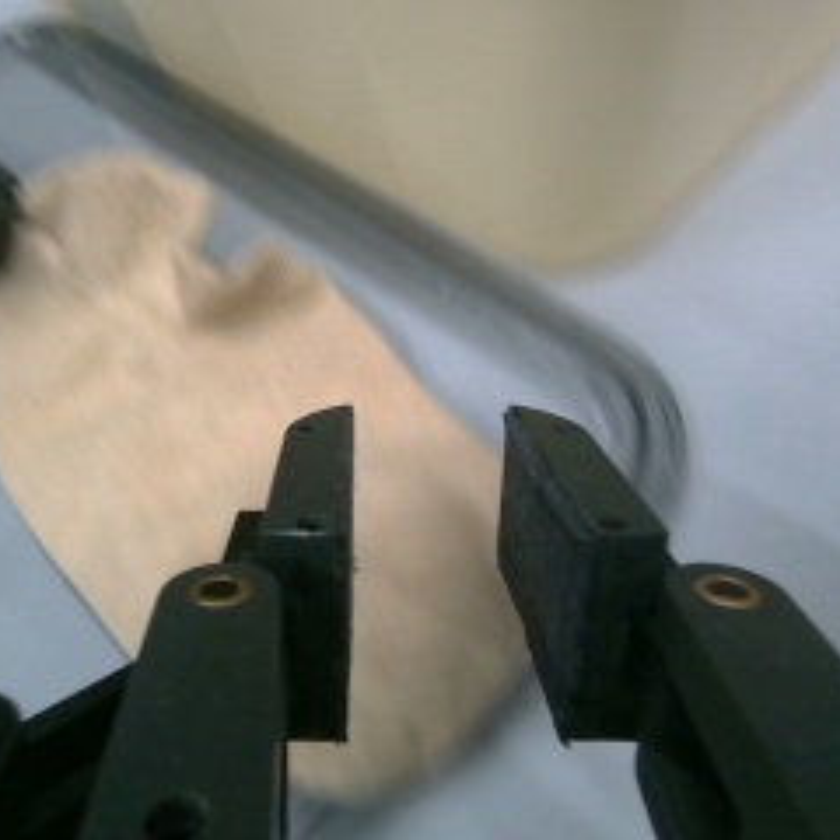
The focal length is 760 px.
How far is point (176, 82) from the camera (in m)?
0.25
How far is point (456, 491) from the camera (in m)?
0.14
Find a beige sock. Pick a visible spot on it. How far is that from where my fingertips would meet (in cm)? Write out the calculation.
Where the fingertips would meet: at (425, 464), depth ≈ 11.2 cm
Beige sock: at (204, 400), depth ≈ 16.9 cm
Forward = object depth - fingertip depth = 16.9 - 11.2 = 5.7 cm
Right of the fingertips ≈ -4.4 cm
Down from the fingertips ≈ -1.1 cm
Straight-line distance = √(forward² + right² + down²) = √(5.7² + (-4.4)² + (-1.1)²) = 7.3 cm
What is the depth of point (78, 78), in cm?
27.1
